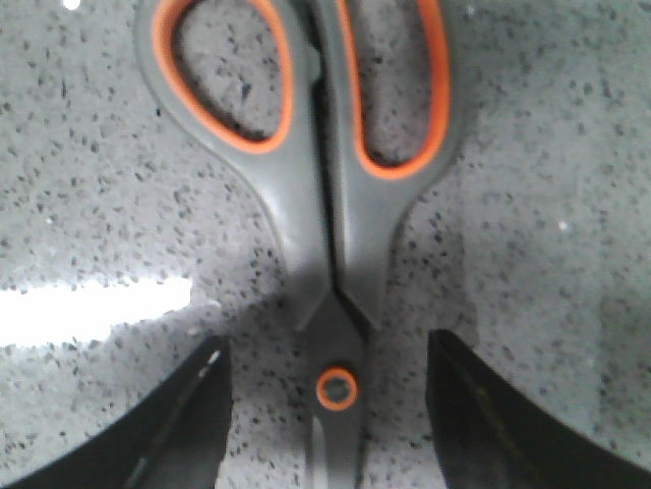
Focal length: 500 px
Input: How far are the scissors at 332,204 and the countertop at 530,265 from each other, in cm? Answer in JSON.
Output: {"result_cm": 5.8}
Input: Has the countertop at 530,265 got more than 30 centimetres of space between it and the camera? Answer in JSON.
Output: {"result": false}
Input: Can you tell how far the scissors at 332,204 is from the camera, in cm? Answer in JSON.
Output: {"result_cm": 12.5}
Input: is the spot at pixel 523,279 further away than 6.4 centimetres from cam
Answer in JSON.
Output: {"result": true}
Input: Who's farther from the camera here, the spot at pixel 188,366 or the spot at pixel 134,259? Answer in JSON.
Output: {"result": "spot at pixel 134,259"}
Input: What's the camera depth reading for the spot at pixel 437,126, in cm? Answer in JSON.
Output: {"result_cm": 12.4}
